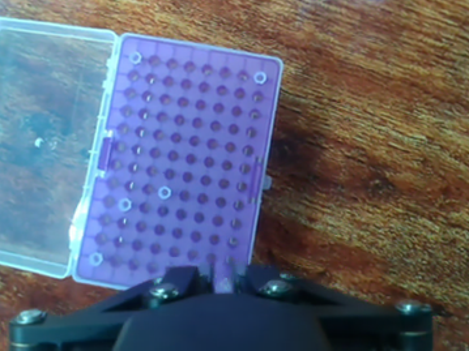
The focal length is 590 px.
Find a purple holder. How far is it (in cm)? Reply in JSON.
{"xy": [182, 144], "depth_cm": 28.5}
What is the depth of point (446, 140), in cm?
32.6
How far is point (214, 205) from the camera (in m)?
0.281
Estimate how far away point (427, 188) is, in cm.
32.4
